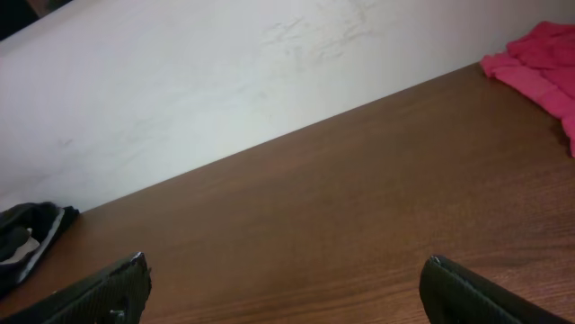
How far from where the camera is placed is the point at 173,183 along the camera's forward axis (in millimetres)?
661

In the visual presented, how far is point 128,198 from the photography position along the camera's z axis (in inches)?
27.37

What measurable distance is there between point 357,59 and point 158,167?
500mm

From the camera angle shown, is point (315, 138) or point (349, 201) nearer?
point (349, 201)

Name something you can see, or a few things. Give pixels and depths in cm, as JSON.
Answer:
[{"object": "red shirt", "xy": [546, 61], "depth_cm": 42.9}]

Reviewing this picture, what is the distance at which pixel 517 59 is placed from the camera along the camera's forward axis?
47.7 cm

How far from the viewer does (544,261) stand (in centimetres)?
22.4

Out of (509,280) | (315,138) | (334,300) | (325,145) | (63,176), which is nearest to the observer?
(509,280)

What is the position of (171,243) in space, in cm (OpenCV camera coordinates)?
(-17.9, 13.0, 45.8)

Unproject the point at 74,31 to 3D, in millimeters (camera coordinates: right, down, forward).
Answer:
(-394, -242, 539)

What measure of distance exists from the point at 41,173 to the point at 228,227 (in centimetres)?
56.6

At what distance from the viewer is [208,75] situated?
22.71 inches

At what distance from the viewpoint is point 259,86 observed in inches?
23.19

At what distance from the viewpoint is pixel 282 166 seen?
20.64 inches

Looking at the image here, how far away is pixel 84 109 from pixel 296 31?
47.3 cm

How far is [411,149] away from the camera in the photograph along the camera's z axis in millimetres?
409

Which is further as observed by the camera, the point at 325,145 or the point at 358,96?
the point at 358,96

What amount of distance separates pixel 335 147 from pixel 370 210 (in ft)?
0.591
